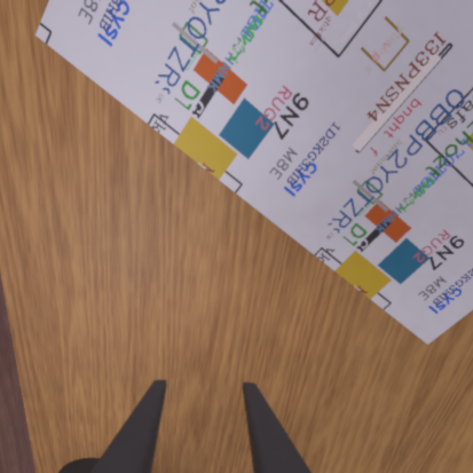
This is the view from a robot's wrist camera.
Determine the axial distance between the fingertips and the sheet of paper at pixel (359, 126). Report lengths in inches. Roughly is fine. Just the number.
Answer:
4
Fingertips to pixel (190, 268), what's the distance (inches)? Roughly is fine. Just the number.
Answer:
4
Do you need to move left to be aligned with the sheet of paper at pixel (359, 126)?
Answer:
Nope.
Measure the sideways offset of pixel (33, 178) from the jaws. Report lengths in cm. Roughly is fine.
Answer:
left: 10
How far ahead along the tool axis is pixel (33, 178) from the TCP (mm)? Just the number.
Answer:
102
